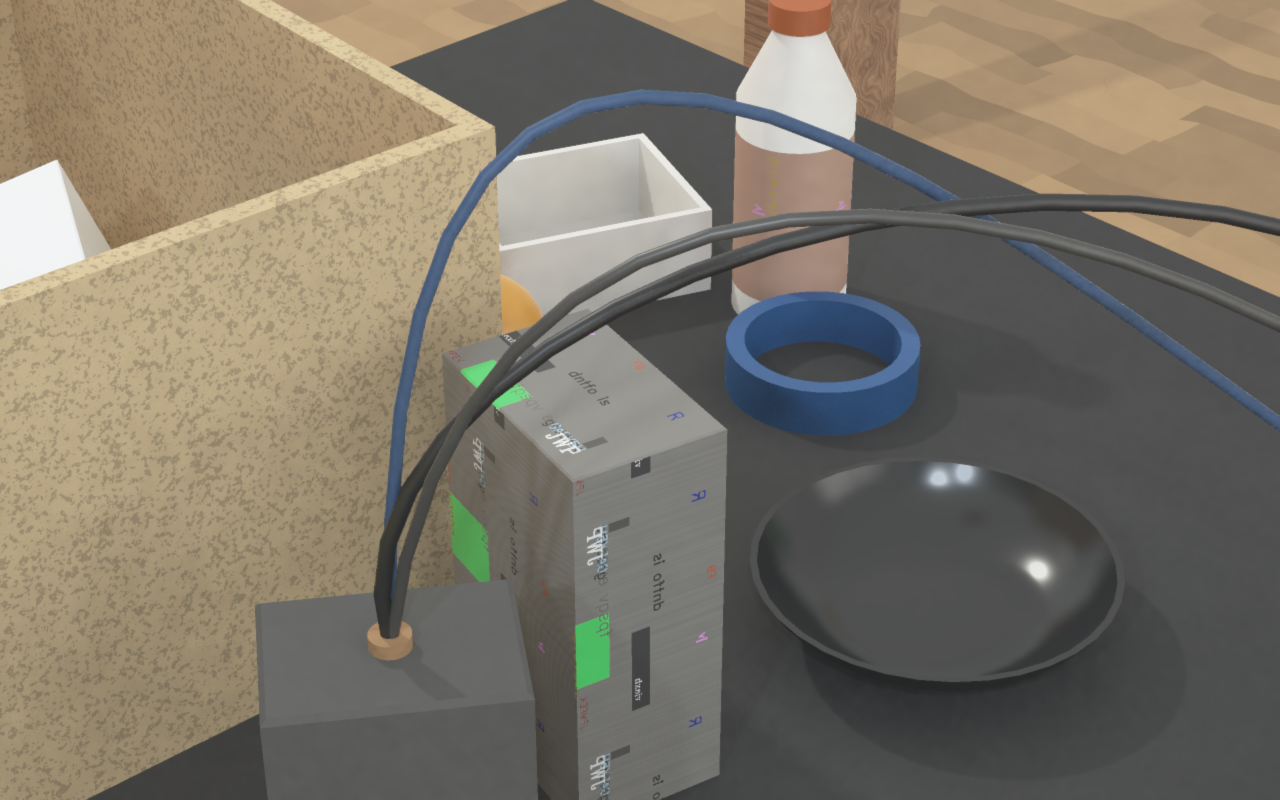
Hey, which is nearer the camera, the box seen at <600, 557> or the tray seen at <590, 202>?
box
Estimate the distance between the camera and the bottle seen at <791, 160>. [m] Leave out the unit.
1.15
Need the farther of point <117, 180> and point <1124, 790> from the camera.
point <117, 180>
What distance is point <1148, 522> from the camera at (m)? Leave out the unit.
1.07
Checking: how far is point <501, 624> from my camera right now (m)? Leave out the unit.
0.75
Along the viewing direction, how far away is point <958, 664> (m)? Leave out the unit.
0.98
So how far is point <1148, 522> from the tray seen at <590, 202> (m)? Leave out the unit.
0.38
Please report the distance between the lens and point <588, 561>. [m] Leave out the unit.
0.83
